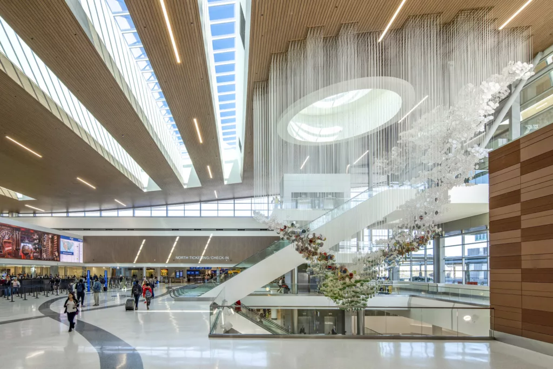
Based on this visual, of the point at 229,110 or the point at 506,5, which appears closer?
the point at 506,5

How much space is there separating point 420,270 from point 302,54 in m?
19.5

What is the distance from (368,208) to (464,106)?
23.3 ft

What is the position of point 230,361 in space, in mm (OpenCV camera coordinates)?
(-831, 3215, 7785)

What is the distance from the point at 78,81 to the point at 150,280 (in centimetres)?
2162

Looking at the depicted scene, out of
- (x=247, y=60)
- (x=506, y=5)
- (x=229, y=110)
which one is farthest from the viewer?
(x=229, y=110)

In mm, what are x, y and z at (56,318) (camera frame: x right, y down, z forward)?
(-7293, 4438, 14172)

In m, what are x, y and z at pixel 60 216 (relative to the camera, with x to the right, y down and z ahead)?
(-19.85, 2.98, 39.34)

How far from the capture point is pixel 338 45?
442 inches

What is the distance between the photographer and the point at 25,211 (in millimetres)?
37594

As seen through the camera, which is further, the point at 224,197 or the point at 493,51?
the point at 224,197

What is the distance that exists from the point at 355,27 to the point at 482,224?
13.4 m

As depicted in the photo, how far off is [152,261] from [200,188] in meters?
11.0

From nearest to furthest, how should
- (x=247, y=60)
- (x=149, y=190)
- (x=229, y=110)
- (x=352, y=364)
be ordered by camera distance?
1. (x=352, y=364)
2. (x=247, y=60)
3. (x=229, y=110)
4. (x=149, y=190)

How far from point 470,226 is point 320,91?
43.5 feet

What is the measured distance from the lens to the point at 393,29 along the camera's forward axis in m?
11.1

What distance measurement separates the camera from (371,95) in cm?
1470

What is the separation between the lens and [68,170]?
22.8 meters

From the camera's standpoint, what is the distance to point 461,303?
56.1ft

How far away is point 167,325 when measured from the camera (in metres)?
12.8

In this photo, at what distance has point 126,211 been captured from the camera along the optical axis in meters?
40.2

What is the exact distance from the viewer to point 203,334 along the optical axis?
1098 centimetres

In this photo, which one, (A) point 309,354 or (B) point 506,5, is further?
(B) point 506,5
